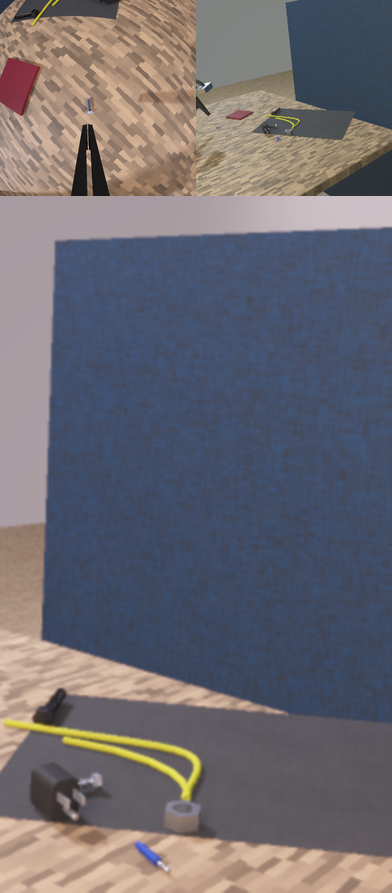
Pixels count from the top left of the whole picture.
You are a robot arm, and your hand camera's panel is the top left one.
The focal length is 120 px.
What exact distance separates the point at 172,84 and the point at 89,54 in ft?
0.491

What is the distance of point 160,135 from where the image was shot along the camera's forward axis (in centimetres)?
16.3

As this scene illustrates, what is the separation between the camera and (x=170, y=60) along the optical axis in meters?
0.175

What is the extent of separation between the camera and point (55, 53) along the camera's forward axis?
0.623ft

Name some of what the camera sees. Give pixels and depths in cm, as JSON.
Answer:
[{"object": "bolt", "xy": [89, 106], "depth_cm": 17.0}, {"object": "tile", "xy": [16, 84], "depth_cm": 18.1}]

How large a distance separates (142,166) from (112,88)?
137mm

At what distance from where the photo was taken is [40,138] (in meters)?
0.175

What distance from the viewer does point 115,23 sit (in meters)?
0.190

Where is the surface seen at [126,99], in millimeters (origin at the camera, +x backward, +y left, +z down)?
(-173, -43, 2)

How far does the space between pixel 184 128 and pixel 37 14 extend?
385 mm

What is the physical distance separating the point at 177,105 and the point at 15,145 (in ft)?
1.002

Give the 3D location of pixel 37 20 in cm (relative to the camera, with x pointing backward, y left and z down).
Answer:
(-20.6, 13.8, -18.3)

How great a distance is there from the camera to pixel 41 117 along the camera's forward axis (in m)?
0.179

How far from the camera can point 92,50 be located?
18.6cm

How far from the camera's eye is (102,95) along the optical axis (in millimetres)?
176
